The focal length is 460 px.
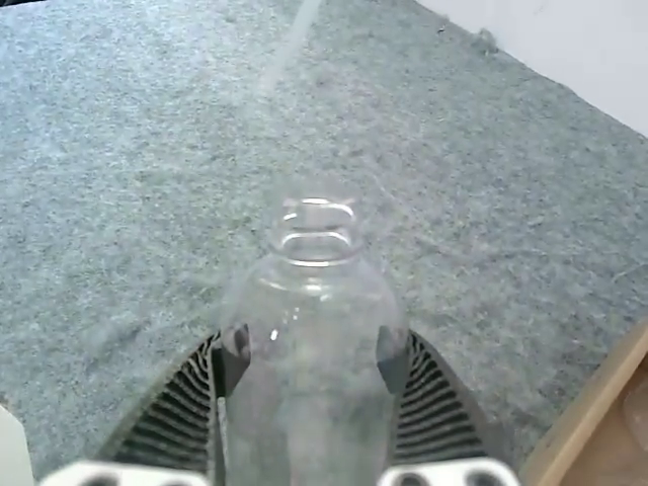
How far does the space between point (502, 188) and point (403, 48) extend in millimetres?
171

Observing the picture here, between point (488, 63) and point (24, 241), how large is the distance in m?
0.38

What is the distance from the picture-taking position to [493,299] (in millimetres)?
256

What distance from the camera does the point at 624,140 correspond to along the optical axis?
35.5 centimetres

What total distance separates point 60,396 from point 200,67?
0.26m

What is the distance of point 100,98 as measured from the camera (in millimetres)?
329

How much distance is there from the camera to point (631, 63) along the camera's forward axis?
1.174 ft

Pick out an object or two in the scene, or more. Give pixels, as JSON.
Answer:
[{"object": "clear bottle", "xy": [309, 334]}]

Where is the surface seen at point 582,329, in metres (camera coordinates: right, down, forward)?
(0.135, 0.046, 0.249)

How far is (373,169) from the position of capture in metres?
0.31

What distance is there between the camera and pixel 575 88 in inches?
15.39

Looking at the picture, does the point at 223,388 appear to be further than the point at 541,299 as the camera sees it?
No

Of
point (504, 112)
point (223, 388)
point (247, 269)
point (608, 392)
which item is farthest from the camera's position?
point (504, 112)

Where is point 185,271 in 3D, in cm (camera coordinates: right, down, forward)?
(-8.1, 1.5, 25.1)

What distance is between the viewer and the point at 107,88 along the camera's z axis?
33.5 centimetres

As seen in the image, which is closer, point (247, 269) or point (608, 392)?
point (608, 392)

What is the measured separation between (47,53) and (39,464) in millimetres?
309

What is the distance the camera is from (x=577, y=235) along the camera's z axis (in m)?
0.29
